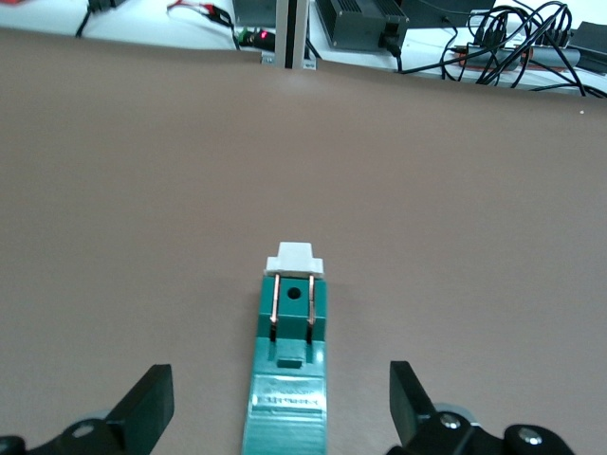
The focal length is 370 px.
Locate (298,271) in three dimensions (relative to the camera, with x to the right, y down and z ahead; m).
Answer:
(-0.005, 0.026, 0.238)

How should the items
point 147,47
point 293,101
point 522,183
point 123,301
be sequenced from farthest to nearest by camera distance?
point 147,47
point 293,101
point 522,183
point 123,301

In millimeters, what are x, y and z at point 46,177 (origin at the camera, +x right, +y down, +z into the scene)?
(-238, -49, 333)

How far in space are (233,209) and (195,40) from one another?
366 millimetres

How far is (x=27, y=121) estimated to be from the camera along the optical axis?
38.4cm

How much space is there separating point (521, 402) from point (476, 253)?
12.5 cm

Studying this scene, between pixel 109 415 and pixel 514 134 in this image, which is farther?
pixel 514 134

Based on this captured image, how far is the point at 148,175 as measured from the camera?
348 millimetres

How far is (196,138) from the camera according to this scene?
1.287ft

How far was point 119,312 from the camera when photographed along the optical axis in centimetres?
25.5

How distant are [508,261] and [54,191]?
407 millimetres

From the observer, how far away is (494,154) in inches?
16.92

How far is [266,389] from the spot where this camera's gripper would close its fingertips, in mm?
43

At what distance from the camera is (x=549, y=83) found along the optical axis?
1.959 feet

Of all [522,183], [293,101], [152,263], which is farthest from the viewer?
[293,101]

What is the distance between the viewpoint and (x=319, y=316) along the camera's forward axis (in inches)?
8.49

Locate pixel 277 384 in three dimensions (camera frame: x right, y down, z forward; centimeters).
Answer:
(-1.6, 8.4, 20.0)

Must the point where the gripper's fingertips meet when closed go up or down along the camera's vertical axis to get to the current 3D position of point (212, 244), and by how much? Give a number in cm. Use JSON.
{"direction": "up", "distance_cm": 5.2}

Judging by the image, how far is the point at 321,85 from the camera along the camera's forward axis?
492 millimetres

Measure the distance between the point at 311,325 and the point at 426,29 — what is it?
26.87 inches

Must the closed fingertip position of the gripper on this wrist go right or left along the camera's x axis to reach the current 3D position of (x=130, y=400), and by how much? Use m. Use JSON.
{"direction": "left", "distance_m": 0.048}

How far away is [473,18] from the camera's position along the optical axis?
2.250ft

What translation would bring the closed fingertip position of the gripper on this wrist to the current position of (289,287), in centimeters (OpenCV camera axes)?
(0.0, -2.8, 6.1)

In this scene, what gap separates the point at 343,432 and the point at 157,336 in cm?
13.5

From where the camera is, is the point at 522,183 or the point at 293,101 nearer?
the point at 522,183

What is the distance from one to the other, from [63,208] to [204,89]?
0.755 feet
